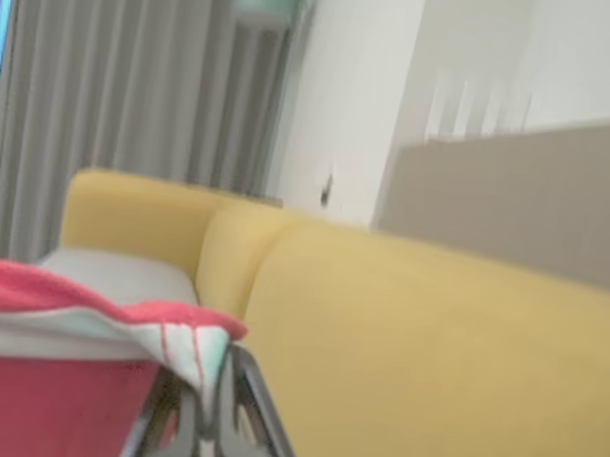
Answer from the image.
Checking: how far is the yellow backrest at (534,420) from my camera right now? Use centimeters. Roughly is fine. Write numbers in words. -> forty centimetres
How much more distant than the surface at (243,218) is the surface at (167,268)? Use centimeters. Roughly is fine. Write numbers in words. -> sixty centimetres
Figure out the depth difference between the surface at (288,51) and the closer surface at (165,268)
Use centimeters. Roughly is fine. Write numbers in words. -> one hundred twelve centimetres
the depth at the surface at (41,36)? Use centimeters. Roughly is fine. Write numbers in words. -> three hundred twenty centimetres
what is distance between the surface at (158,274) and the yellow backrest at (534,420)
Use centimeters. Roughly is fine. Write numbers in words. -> one hundred ninety centimetres
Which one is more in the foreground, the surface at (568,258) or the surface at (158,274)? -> the surface at (568,258)
